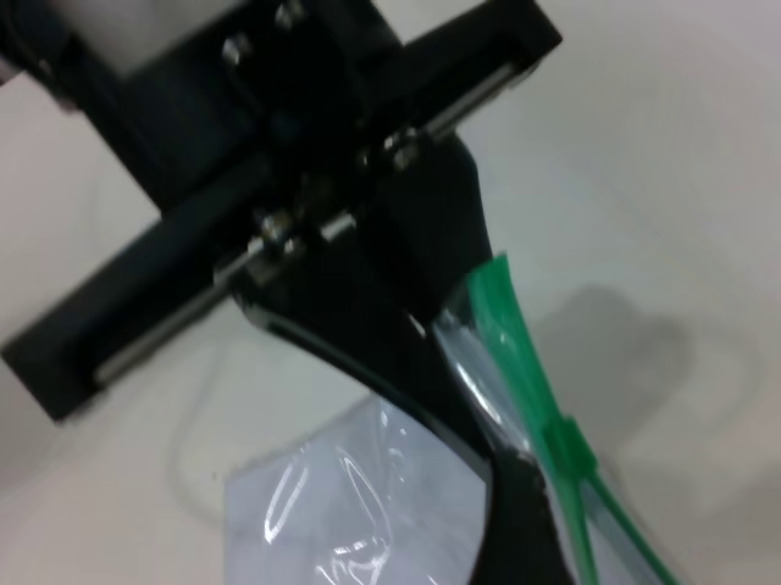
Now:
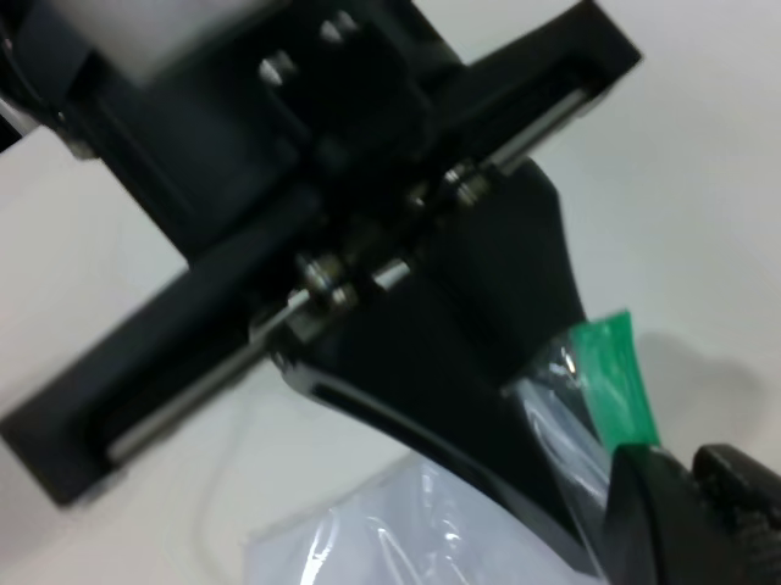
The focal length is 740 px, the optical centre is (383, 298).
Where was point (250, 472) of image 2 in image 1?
[225, 410]
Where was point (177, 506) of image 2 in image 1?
[157, 441]
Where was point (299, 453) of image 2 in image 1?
[271, 393]
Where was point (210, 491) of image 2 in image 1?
[188, 428]
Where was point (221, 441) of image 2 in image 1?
[198, 383]
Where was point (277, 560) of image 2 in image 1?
[251, 488]
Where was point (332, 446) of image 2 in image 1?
[301, 387]
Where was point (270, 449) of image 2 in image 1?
[244, 389]
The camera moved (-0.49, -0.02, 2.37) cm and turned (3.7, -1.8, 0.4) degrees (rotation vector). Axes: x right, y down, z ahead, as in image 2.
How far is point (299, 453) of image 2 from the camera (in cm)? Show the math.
Same point in image 1: (271, 393)
Lens distortion: small
With the camera's turn undone = (271, 393) rotated by (-3.7, 1.8, -0.4) degrees = (294, 442)
Disparity in y = 442 − 453 = -11 px
Pixels from centre = 442 − 298 = 144 px
Depth = (focal length × move down − pixels from centre × move ahead) ÷ disparity = (740 × (-0.02) − 144 × 2.37) ÷ (-11) = (-14.8 − 341.28) ÷ (-11) = -356.08 ÷ (-11) = 32.4 cm
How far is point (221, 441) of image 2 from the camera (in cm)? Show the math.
Same point in image 1: (198, 383)
Lens distortion: small
With the camera's turn undone = (198, 383) rotated by (-3.7, 1.8, -0.4) degrees = (222, 432)
Disparity in y = 432 − 441 = -9 px, too small to triangulate
Estimated depth ≈ 33.7 cm
